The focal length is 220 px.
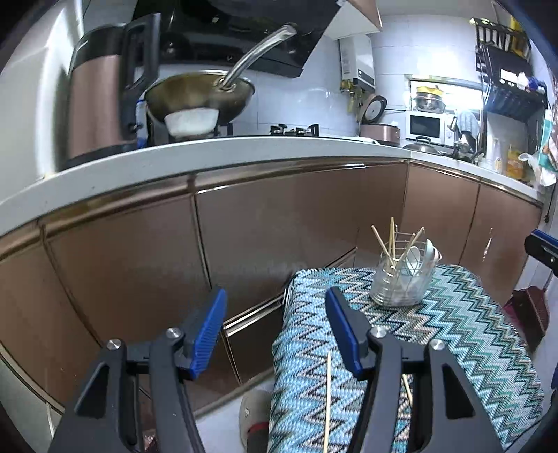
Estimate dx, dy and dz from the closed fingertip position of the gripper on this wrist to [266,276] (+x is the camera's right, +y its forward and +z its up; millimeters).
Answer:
(-21, 361, -61)

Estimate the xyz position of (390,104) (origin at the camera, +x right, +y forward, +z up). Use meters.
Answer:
(0.943, 1.342, 1.081)

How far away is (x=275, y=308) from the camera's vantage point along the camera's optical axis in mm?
537

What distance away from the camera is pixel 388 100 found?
134.0 cm

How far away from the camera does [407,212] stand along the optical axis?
43.12 inches

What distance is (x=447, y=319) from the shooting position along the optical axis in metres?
0.346

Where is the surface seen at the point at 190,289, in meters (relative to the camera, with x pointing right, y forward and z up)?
(-0.158, 0.364, -0.100)

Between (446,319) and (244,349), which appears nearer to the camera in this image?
(446,319)

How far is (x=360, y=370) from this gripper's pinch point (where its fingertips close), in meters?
0.077

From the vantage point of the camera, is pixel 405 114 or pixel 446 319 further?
pixel 405 114

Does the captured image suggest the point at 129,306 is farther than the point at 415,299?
No

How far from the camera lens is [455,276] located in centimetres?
47.5

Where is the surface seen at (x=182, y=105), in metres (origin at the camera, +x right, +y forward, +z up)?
(-0.227, 0.412, 0.314)

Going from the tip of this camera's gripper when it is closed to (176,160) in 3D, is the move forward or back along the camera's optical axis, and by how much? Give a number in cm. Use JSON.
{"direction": "forward", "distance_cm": 14.2}

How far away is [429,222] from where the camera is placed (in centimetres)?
100.1

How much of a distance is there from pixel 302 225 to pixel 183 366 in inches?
18.55

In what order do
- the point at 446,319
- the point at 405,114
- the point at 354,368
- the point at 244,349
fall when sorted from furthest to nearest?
the point at 405,114, the point at 244,349, the point at 446,319, the point at 354,368

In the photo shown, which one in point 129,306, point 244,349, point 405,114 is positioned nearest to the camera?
point 129,306

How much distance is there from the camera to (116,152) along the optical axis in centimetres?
24.3

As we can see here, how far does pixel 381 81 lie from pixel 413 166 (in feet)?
3.171

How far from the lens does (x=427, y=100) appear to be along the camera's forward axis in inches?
42.63

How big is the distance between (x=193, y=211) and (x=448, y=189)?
1.202 m

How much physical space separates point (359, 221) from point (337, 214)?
173mm

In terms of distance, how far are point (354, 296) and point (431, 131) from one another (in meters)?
1.519

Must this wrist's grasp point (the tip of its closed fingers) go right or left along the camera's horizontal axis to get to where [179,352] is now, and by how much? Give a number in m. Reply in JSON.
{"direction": "left", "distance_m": 0.038}

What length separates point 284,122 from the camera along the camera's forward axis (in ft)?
3.461

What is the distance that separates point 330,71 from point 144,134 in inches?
52.43
